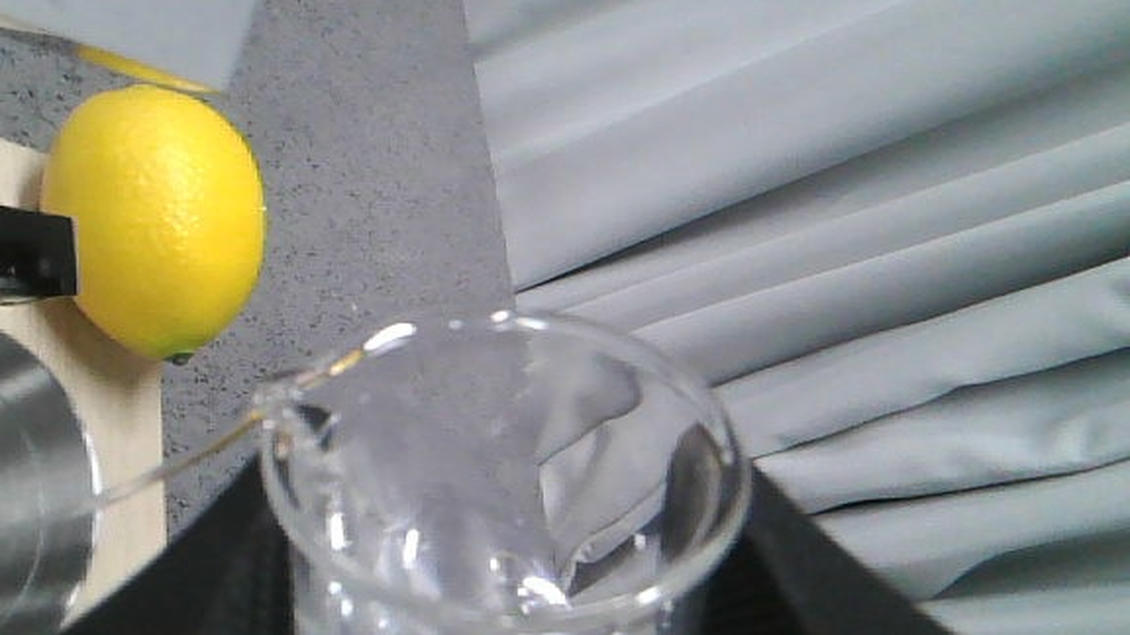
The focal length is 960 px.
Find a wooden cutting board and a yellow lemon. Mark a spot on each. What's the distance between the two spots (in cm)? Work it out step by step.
Wooden cutting board: at (112, 385), depth: about 31.2 cm
Yellow lemon: at (155, 179), depth: about 27.8 cm
Gap in the image plane: about 7.0 cm
Depth gap = 31.2 - 27.8 = 3.4 cm
Straight-line distance = sqrt(gap in the image plane^2 + depth gap^2) = sqrt(7.0^2 + 3.4^2) = 7.8 cm
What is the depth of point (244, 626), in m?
0.085
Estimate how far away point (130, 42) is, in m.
0.138
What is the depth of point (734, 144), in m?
0.612
